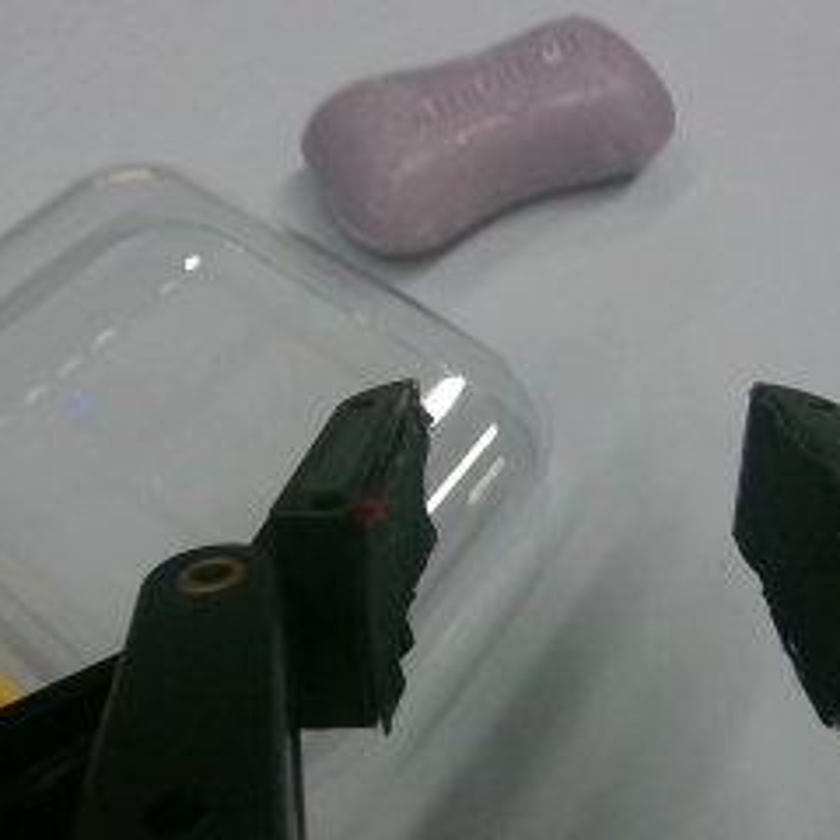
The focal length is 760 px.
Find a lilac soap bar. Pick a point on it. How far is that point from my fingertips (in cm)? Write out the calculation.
Where the fingertips would meet: at (579, 470), depth ~ 11.4 cm
Lilac soap bar: at (491, 134), depth ~ 18.0 cm
Forward = object depth - fingertip depth = 18.0 - 11.4 = 6.6 cm
Right of the fingertips ~ -1.5 cm
Down from the fingertips ~ -7.5 cm
Distance = sqrt(forward**2 + right**2 + down**2) = sqrt(6.6**2 + (-1.5)**2 + (-7.5)**2) = 10.1 cm
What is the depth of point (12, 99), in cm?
22.4
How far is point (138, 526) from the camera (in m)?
0.160
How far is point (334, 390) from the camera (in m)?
0.177
